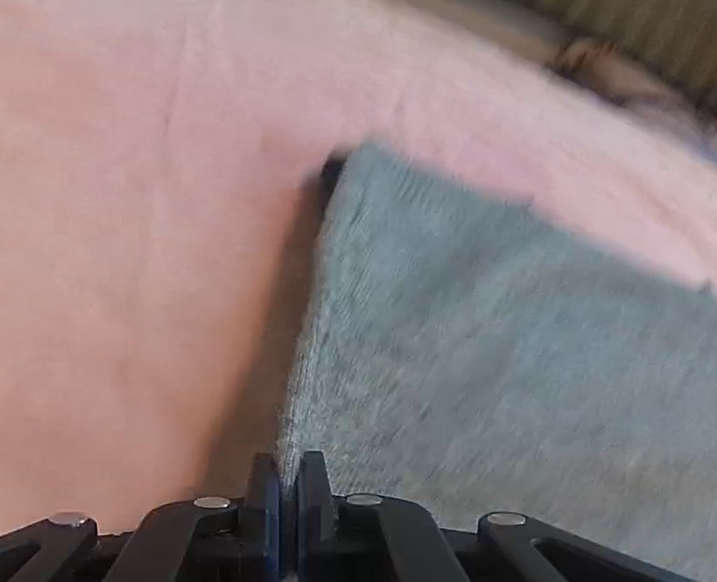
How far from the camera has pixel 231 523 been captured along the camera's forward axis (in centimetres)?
10.0

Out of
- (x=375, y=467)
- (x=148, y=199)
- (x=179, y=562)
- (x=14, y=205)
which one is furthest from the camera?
(x=148, y=199)

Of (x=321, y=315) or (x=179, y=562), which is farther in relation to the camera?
(x=321, y=315)

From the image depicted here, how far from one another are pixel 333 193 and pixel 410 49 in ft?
1.14

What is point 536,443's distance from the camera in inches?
8.85

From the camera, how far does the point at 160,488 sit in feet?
0.53

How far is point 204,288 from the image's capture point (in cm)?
22.8

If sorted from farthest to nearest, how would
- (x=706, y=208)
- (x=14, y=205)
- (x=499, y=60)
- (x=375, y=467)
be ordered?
(x=499, y=60), (x=706, y=208), (x=14, y=205), (x=375, y=467)

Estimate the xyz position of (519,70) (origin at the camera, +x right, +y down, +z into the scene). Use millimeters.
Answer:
(188, -251, 707)

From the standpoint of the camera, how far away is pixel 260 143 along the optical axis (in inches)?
12.88

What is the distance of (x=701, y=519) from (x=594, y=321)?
4.30 inches

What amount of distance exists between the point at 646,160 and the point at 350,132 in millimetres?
403

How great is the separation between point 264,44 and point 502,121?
0.669 feet

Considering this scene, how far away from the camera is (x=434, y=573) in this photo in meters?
0.08

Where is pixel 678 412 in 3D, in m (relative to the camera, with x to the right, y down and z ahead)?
(0.153, 0.056, 0.280)

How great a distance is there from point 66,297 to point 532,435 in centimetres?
16.9

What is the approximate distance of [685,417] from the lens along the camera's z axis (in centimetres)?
27.9

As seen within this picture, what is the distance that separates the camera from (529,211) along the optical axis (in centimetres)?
36.7

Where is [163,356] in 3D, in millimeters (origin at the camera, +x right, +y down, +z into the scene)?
(-61, 20, 197)

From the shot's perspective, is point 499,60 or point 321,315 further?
point 499,60

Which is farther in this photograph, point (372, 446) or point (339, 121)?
point (339, 121)

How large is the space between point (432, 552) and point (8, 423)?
0.13 meters

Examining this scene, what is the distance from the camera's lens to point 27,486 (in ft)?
0.48
